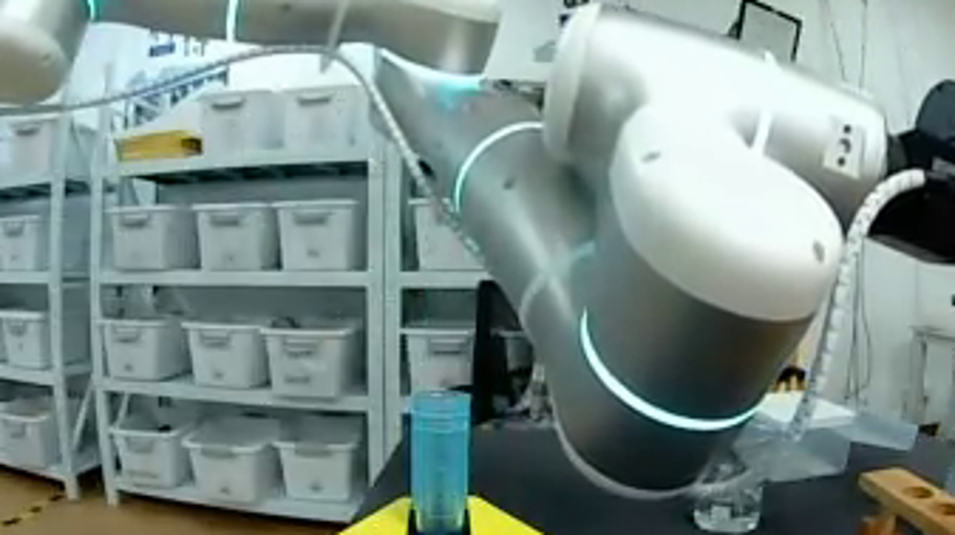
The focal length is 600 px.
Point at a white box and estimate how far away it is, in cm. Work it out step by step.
Position in the image: (321, 233)
Opposite edges: (320, 199), (320, 270)
Span in pixels = 270 − 199 = 71 px
Actual span ≈ 23.7 cm
Depth = focal length × actual span / span in pixels = 600 × 23.7 / 71 = 200.3 cm
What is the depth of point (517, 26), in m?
2.381
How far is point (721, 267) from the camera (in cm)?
19.2
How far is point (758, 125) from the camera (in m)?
0.261
